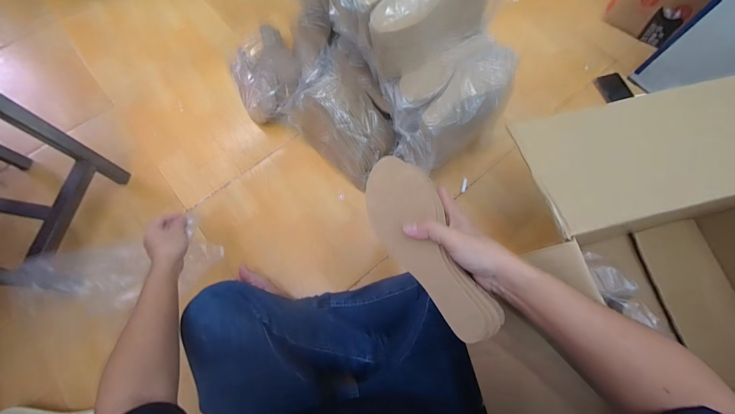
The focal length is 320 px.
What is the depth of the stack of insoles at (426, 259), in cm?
36.1
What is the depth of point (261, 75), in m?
0.80
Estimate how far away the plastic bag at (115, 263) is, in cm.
58.2
